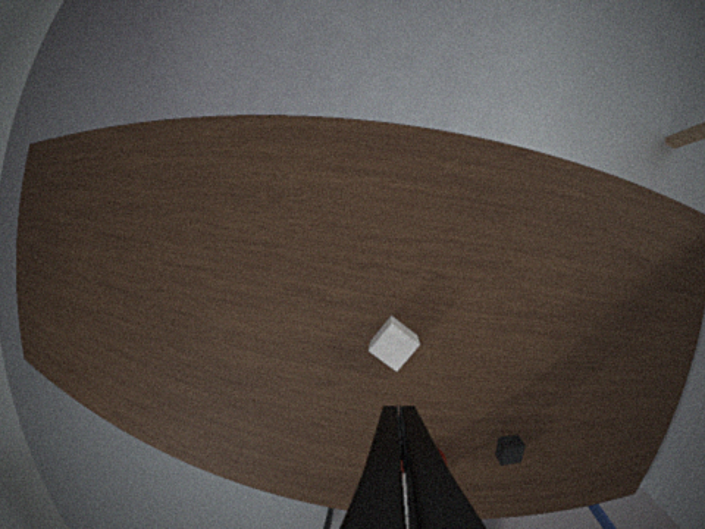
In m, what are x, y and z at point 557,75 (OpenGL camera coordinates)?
(1.043, 0.989, -1.173)

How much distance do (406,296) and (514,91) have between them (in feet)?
4.512

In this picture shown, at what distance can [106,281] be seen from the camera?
1.640ft

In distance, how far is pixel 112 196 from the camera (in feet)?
1.602

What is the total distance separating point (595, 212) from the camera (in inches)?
15.05

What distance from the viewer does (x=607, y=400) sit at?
1.284ft

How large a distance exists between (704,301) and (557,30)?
5.479ft

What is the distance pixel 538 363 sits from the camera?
0.407 metres

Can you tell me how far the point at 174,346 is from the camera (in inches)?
19.02

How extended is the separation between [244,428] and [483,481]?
432 millimetres

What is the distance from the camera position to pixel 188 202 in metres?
0.463

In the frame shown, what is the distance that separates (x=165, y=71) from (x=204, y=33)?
33.4cm

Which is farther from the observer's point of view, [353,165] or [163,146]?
[163,146]

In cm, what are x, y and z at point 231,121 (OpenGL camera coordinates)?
(-19.9, 23.0, -44.7)

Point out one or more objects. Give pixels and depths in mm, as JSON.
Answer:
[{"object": "block", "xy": [394, 344], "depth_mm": 387}]

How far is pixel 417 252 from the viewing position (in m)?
0.422

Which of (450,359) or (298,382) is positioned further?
(298,382)
